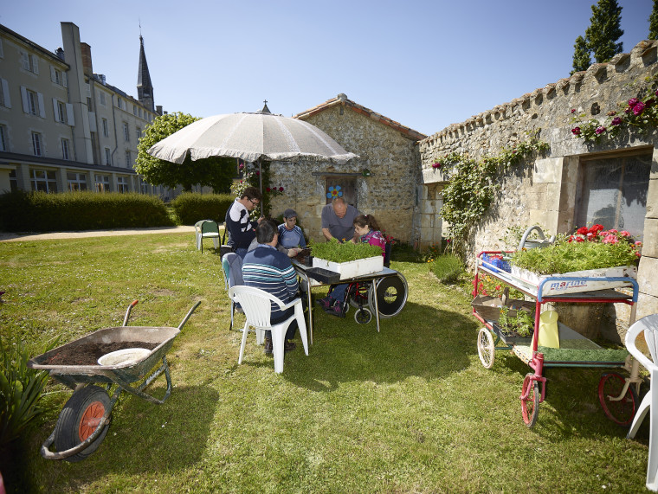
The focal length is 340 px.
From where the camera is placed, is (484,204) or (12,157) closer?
(484,204)

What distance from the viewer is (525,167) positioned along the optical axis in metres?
5.65

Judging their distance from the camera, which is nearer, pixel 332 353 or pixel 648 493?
pixel 648 493

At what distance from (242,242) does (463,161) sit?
5.09 meters

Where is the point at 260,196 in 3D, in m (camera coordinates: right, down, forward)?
(-1.07, -0.78, 5.22)

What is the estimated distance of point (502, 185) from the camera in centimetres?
629

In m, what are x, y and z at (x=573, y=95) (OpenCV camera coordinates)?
(3.38, -2.09, 4.66)

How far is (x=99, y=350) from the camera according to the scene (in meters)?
3.06

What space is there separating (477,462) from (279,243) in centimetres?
380

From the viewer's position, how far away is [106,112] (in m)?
28.6

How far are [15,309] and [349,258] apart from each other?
5.46 meters

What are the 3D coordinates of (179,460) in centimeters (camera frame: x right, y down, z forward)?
(-115, 164, 259)

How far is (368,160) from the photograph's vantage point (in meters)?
10.3

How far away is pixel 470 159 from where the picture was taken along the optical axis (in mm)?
7281

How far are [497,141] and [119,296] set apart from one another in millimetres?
7623

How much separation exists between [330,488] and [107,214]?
57.5ft

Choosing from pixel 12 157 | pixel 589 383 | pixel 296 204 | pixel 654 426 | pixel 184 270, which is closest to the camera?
pixel 654 426

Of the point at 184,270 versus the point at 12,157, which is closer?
the point at 184,270

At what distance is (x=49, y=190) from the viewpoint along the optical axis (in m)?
20.8

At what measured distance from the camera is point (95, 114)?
87.7 feet

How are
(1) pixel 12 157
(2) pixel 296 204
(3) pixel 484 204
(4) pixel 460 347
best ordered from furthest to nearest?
(1) pixel 12 157 → (2) pixel 296 204 → (3) pixel 484 204 → (4) pixel 460 347

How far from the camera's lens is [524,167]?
18.7 feet

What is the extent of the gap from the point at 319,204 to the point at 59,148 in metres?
22.8
